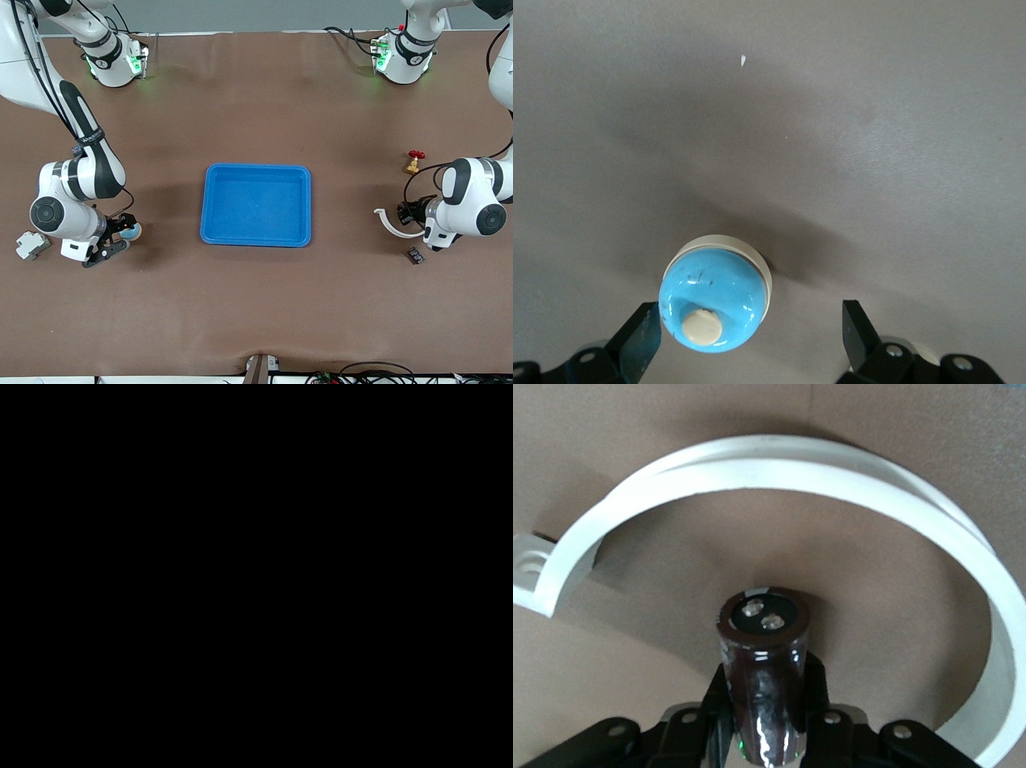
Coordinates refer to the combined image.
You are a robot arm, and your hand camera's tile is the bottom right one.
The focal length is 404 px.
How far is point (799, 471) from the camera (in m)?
0.09
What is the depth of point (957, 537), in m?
0.10
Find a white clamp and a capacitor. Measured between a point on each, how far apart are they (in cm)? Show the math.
White clamp: at (876, 494), depth ≈ 9.3 cm
Capacitor: at (762, 675), depth ≈ 12.2 cm
Difference across the image ≈ 5.8 cm
Depth difference = 12.2 − 9.3 = 2.9 cm
Straight-line distance = √(difference across the image² + depth difference²) = √(5.8² + 2.9²) = 6.5 cm
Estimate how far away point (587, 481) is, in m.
0.13
